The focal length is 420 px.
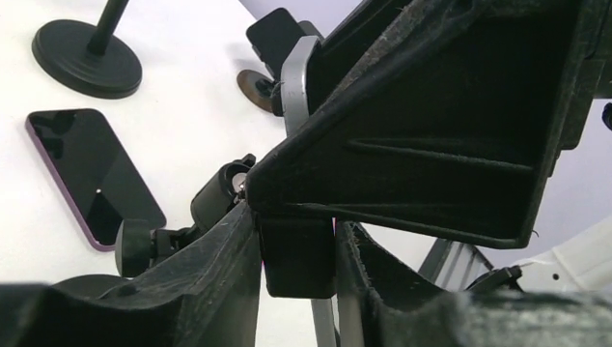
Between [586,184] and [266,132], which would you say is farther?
[586,184]

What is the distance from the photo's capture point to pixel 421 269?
2.104 ft

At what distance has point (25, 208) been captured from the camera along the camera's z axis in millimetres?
323

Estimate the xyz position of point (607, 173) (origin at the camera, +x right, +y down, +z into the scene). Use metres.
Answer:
(0.484, 0.000, 0.659)

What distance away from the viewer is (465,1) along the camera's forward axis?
0.296ft

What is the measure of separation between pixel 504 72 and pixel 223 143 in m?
0.458

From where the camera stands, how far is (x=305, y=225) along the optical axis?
128 mm

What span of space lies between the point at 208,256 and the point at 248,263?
1.9cm

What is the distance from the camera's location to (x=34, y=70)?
0.415 meters

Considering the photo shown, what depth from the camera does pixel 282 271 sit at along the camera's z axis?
0.138 m

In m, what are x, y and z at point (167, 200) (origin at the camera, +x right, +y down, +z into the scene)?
(-0.137, 0.027, 0.416)

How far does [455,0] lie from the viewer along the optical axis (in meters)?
0.091

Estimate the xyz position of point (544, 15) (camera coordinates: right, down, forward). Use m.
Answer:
(0.052, -0.034, 0.088)

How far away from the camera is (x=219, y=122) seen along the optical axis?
0.553 m

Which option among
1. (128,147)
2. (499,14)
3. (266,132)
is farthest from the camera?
(266,132)

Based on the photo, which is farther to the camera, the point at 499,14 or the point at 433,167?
the point at 433,167

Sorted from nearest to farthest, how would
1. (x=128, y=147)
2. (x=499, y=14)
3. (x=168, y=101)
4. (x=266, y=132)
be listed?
(x=499, y=14)
(x=128, y=147)
(x=168, y=101)
(x=266, y=132)

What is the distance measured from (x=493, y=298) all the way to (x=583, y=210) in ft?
2.608

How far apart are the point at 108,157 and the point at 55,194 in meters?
0.062

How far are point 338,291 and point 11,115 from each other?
370mm

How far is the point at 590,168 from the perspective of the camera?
2.193 feet

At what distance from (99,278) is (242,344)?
0.843 feet

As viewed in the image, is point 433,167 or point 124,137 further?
point 124,137
